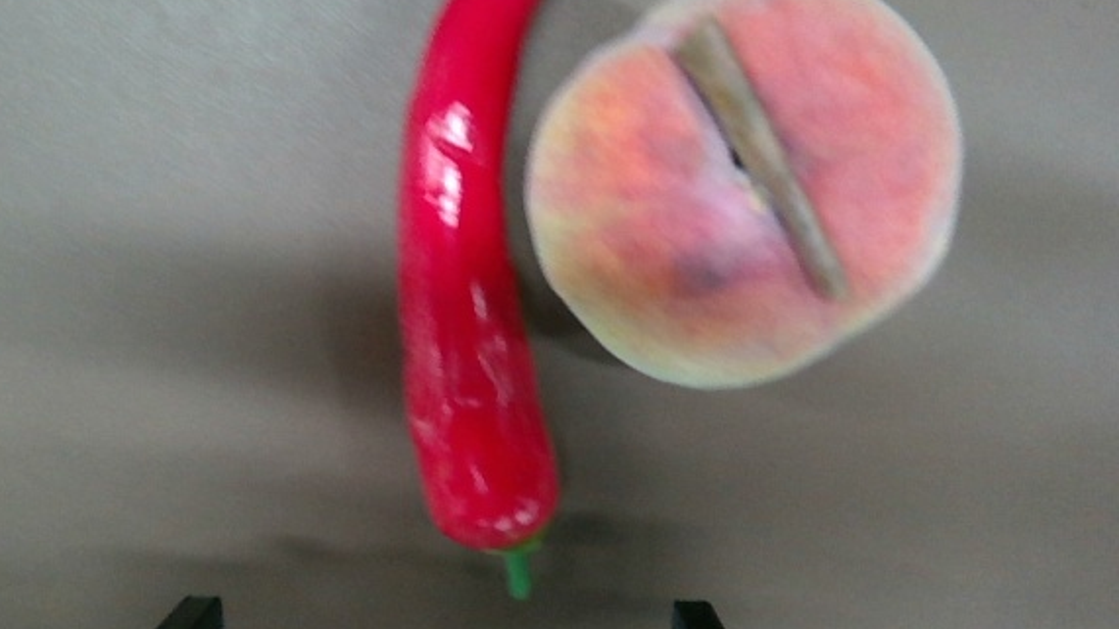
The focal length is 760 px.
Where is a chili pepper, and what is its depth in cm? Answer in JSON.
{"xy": [473, 402], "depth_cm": 16.1}
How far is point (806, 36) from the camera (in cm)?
12.3
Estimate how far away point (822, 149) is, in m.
0.124
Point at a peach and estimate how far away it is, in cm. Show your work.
Pixel: (712, 281)
Edges: (575, 311), (922, 45)
Size in pixels = √((922 - 575)² + (311 - 45)²) = 437 px
Actual size ≈ 7.3 cm
Distance = focal length · actual size / size in pixels = 760 · 7.3 / 437 = 12.7 cm
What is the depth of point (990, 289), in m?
0.212
